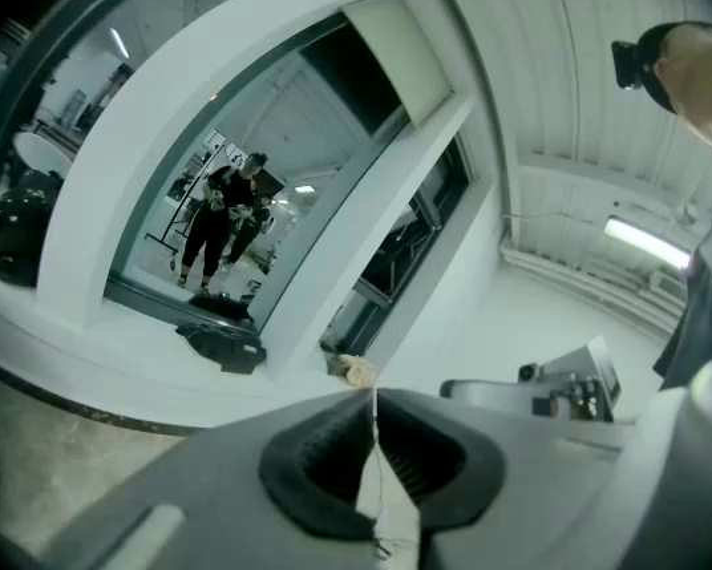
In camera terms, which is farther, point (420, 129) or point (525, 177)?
point (525, 177)

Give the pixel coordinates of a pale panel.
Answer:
(399, 48)

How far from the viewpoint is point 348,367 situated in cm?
130.1

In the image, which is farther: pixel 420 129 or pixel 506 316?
pixel 506 316

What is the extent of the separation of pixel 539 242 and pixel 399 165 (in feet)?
7.661

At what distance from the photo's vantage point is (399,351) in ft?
4.672

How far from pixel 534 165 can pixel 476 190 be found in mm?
550

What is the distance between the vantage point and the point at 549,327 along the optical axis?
1.821 m

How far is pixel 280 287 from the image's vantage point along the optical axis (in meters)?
1.083

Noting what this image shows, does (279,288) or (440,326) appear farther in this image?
(440,326)

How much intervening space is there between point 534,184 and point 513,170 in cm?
37.6

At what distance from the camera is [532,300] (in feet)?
6.767

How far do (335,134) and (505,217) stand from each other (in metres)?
2.686

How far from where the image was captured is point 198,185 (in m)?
2.098

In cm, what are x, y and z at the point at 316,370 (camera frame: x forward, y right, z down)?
(116.4, -24.5, 52.4)

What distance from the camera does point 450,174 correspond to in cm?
168.2

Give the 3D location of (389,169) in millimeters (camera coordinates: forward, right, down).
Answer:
(963, 173, -611)

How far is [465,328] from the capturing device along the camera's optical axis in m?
2.454
